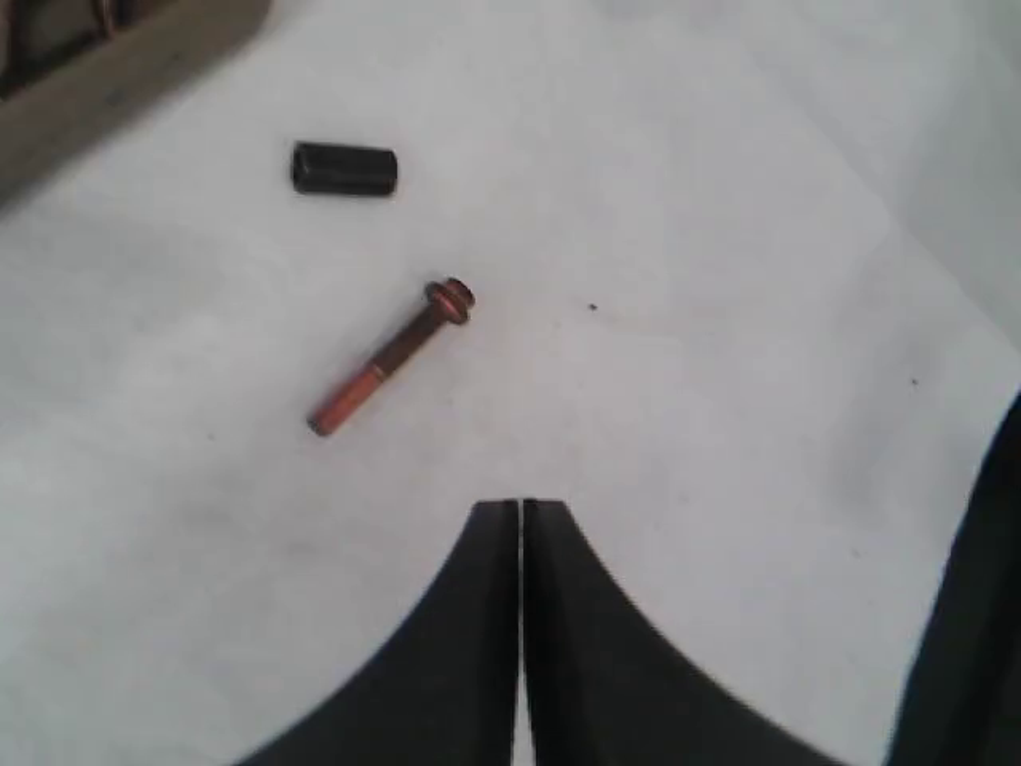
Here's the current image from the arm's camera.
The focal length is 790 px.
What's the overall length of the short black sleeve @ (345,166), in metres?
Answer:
Roughly 0.039 m.
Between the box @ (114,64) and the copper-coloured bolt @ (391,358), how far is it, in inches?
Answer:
Roughly 5.0 in.
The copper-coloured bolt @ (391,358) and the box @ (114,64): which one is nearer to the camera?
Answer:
The box.
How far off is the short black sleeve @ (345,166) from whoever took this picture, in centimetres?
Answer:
Roughly 28.9 cm.
